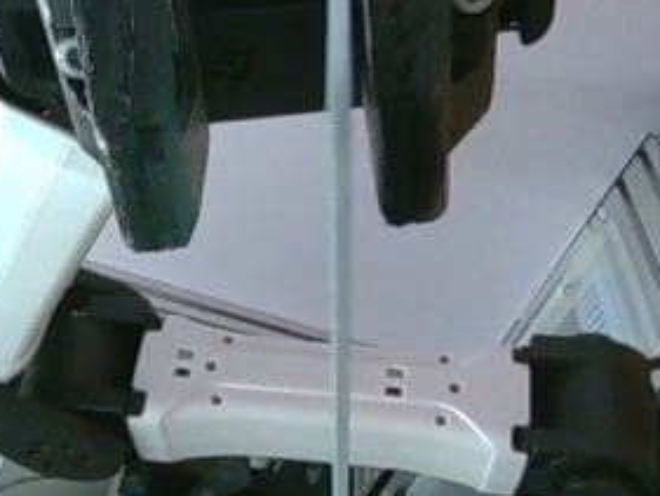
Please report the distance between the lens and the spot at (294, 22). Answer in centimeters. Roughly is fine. 16cm
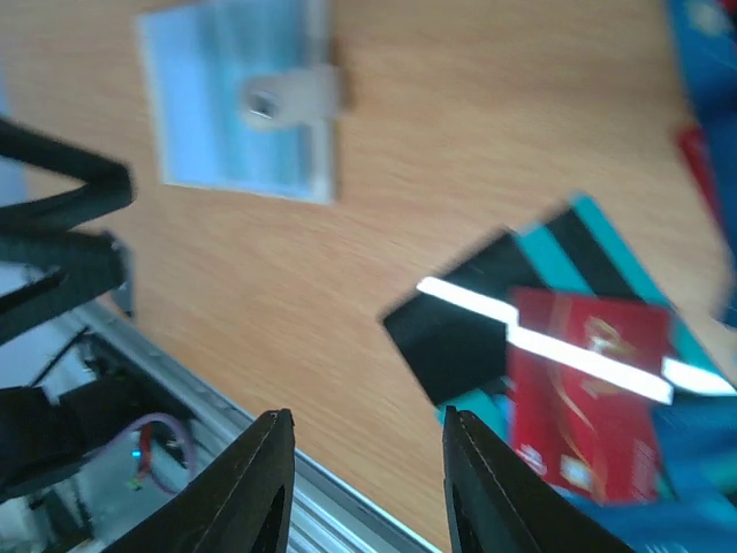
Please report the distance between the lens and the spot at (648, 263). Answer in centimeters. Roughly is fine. 15cm
